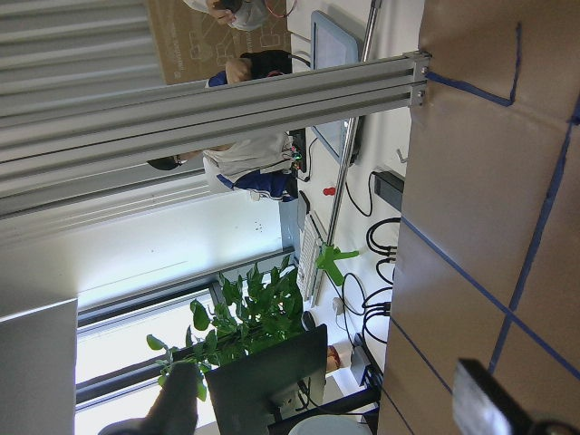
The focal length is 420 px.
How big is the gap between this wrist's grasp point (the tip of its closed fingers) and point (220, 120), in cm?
36.8

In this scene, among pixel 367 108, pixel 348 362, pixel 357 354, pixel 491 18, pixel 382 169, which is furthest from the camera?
pixel 348 362

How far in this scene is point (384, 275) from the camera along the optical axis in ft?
3.175

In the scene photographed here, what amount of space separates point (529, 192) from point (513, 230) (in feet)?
0.180

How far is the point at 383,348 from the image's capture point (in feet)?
3.485

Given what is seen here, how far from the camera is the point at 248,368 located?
3.299ft

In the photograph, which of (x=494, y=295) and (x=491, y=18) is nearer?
(x=491, y=18)

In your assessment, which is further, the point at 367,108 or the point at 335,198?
the point at 335,198

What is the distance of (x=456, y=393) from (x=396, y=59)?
1.533ft

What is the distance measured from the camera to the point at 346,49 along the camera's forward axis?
0.815 meters

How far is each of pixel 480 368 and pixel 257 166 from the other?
1568 millimetres

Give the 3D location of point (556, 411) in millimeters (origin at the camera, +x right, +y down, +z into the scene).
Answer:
(313, 229, 493)

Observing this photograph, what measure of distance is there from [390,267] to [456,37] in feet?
1.783

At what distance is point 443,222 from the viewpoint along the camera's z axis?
23.86 inches

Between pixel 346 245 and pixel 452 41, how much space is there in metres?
0.710

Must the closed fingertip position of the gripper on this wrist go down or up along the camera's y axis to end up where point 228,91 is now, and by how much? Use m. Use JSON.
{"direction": "up", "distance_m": 0.198}

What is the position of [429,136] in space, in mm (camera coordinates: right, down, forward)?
(190, -112, 584)

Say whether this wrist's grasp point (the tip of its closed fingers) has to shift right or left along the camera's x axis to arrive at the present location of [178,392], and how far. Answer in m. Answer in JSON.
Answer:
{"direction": "left", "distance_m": 0.045}

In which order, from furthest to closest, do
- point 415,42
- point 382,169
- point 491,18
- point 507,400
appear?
point 382,169, point 415,42, point 491,18, point 507,400

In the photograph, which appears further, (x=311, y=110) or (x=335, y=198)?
(x=335, y=198)

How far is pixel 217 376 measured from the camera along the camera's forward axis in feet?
3.202

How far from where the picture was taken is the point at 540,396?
0.512 m

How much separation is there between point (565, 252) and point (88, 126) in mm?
503

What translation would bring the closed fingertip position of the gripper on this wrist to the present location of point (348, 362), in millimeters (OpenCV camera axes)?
(170, 408, 1198)

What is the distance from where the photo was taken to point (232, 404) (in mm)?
1065

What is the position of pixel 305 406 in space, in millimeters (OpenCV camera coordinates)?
(41, 552, 1230)

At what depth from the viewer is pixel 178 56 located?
8.838ft
